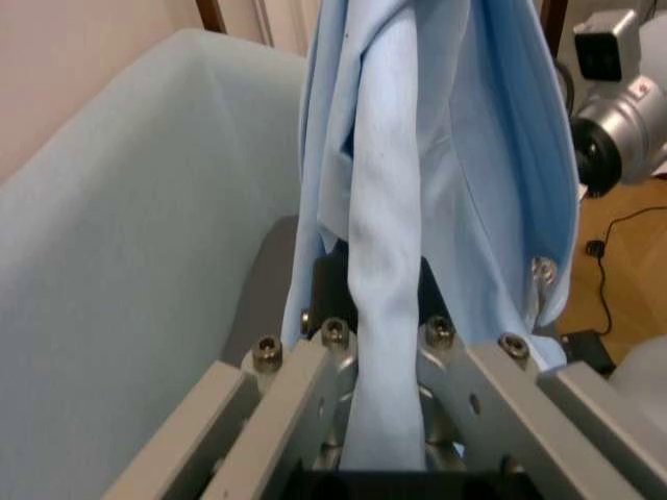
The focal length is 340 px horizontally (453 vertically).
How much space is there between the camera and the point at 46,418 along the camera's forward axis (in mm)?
381

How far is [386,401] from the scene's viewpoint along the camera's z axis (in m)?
0.09

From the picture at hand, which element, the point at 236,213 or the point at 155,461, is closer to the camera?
the point at 155,461

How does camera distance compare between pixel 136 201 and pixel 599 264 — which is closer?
pixel 136 201

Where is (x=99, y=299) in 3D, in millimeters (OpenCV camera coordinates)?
(-307, 46, 449)

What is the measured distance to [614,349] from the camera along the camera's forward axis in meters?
0.92

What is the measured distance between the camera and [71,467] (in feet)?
1.31

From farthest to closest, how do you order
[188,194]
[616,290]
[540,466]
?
[616,290]
[188,194]
[540,466]

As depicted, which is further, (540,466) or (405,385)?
(405,385)

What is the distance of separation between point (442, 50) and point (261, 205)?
740 millimetres

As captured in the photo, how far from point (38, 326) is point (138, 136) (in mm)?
251

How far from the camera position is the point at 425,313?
0.11 m

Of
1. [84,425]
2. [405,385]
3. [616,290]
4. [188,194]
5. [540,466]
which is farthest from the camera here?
[616,290]

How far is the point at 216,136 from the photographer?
2.310 feet

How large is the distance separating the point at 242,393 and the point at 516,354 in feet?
0.23

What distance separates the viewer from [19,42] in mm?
480

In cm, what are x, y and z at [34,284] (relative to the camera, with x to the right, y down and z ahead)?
(-33.5, 2.7, 38.2)

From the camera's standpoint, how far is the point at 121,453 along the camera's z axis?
460 millimetres

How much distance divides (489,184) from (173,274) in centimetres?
53.7

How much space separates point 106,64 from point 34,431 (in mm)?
481

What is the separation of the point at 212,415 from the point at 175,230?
0.57 meters

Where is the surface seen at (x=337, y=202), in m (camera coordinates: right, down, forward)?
(0.003, -0.013, 0.117)

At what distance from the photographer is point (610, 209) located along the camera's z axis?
1.15 metres
